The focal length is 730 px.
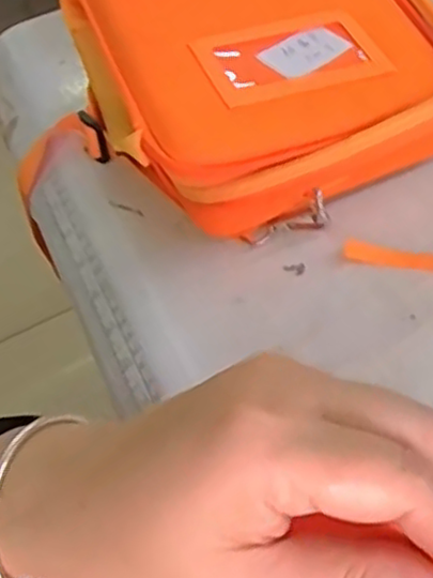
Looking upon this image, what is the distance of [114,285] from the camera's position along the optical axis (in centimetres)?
42.5

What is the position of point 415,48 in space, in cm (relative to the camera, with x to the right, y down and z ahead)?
(11.5, -13.9, 40.3)

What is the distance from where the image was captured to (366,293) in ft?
1.26

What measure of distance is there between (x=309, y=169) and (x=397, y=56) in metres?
0.10

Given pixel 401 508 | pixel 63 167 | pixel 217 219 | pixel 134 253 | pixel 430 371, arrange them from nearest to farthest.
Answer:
pixel 401 508
pixel 430 371
pixel 217 219
pixel 134 253
pixel 63 167

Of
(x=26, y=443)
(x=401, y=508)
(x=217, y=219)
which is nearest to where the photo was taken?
(x=401, y=508)

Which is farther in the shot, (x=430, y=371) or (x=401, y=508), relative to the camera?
(x=430, y=371)

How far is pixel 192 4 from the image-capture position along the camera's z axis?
42.7 centimetres

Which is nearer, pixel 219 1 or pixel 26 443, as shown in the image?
pixel 26 443

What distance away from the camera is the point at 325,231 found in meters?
0.40

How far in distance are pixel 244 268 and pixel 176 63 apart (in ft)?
0.40

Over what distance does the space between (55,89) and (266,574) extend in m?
0.41

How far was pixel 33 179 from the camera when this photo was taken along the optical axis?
0.48 metres

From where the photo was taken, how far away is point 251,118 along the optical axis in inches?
14.80

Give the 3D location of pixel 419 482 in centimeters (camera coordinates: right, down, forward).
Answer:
(5.0, 4.7, 18.2)

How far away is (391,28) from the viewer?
41.5cm

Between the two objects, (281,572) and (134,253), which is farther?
(134,253)

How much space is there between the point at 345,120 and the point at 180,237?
118mm

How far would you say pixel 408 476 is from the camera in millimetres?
181

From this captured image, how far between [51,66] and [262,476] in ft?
1.36

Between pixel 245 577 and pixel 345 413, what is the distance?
0.158ft

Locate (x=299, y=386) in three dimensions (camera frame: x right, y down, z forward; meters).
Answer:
(0.022, 0.026, 0.196)

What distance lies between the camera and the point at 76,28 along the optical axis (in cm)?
48.2
